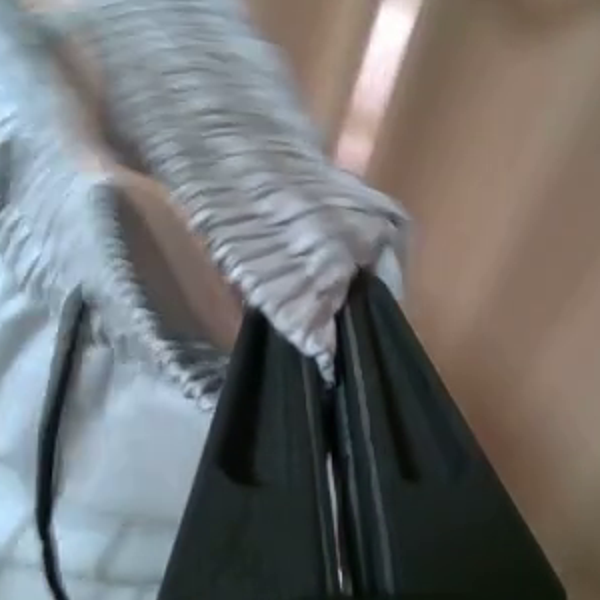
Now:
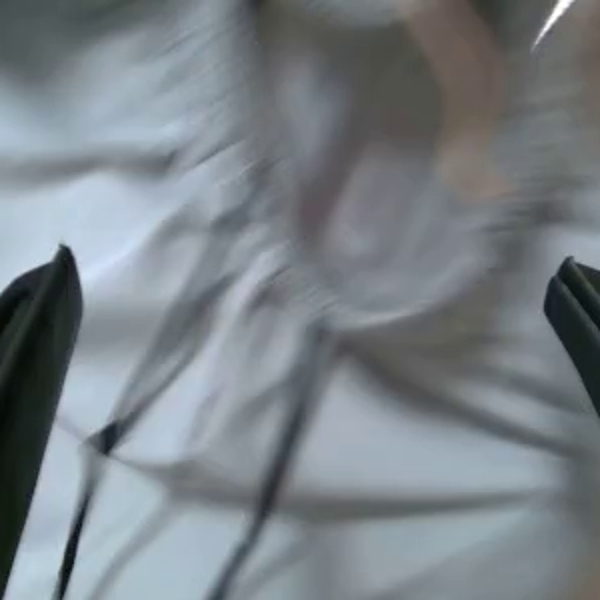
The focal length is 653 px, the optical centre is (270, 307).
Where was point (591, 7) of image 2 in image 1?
out of view
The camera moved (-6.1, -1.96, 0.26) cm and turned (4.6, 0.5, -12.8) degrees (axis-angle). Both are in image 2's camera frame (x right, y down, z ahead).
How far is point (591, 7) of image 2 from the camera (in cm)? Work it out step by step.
Same point in image 1: out of view, so can't triangulate
Estimated depth: about 52.6 cm
